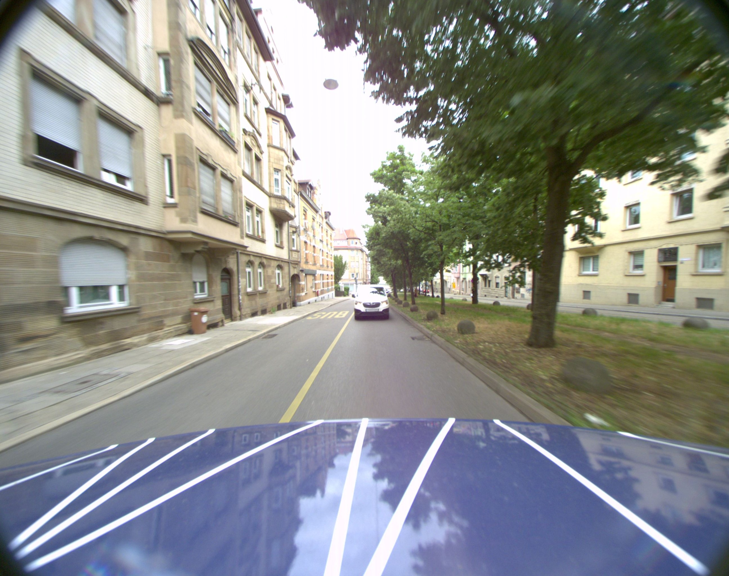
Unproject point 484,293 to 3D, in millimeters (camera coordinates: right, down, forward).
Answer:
(19865, 376, 43060)

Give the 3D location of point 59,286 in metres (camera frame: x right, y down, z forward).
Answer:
(-6.54, -0.10, 5.47)

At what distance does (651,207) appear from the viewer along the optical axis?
55.1ft

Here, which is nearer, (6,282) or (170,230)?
(6,282)

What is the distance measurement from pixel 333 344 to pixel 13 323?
250 inches

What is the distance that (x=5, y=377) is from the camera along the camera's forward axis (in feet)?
14.8

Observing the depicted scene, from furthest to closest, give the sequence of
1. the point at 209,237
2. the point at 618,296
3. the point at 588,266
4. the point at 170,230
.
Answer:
the point at 588,266
the point at 618,296
the point at 209,237
the point at 170,230

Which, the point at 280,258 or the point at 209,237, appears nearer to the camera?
the point at 209,237

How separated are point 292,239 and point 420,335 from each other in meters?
15.7

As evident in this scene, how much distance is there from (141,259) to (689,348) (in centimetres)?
1392

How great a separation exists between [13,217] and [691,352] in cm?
1353

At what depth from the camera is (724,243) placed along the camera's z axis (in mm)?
13301

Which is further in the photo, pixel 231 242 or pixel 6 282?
pixel 231 242

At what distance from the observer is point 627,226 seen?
18.5 metres

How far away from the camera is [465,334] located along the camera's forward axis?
279 inches

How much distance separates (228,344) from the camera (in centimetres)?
816

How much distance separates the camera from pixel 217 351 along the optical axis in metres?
7.29

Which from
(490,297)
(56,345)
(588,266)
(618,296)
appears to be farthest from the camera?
(490,297)

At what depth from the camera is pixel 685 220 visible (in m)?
15.2

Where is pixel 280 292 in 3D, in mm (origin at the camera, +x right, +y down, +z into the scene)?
(-6198, 95, 18500)

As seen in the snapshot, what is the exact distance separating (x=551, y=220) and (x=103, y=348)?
10.5m

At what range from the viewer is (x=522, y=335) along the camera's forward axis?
767 centimetres

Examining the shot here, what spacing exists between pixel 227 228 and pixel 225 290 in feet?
10.4
